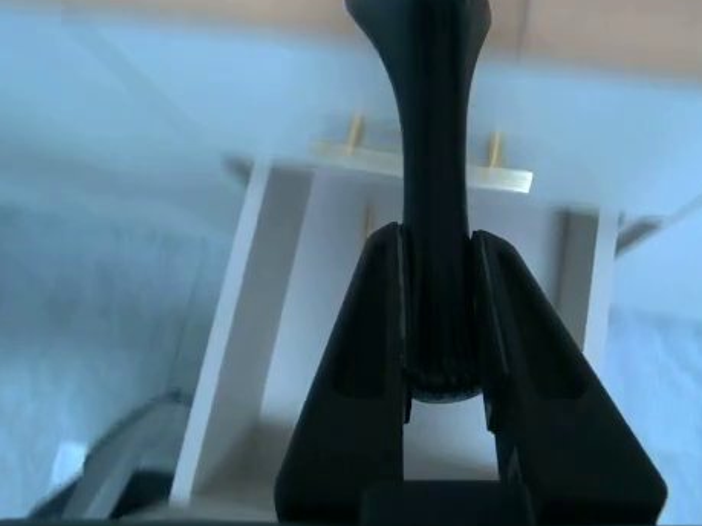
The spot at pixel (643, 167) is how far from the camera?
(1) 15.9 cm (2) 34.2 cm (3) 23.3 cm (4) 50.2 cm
(2) 34.2 cm
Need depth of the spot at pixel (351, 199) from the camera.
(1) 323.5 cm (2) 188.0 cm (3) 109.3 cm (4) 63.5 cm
(4) 63.5 cm
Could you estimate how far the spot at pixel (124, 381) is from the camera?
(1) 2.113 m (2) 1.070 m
(2) 1.070 m
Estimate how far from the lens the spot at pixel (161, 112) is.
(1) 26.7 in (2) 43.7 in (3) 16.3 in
(3) 16.3 in
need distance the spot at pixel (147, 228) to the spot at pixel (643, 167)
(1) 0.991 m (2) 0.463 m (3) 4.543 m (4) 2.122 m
(1) 0.991 m
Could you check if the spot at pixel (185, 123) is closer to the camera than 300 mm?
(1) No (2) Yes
(1) No
